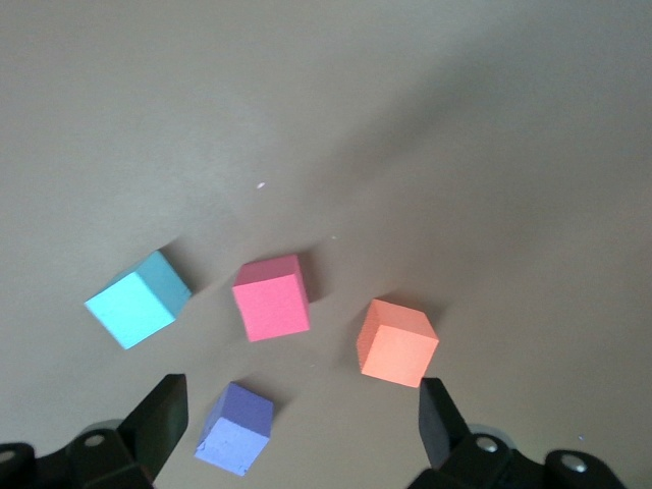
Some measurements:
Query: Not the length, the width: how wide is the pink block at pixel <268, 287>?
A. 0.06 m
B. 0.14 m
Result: A. 0.06 m
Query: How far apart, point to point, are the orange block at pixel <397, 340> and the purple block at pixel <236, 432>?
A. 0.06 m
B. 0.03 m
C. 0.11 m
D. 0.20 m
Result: D. 0.20 m
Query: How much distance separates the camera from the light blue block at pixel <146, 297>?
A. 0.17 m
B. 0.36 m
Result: B. 0.36 m
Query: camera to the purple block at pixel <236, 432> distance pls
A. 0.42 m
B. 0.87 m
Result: A. 0.42 m
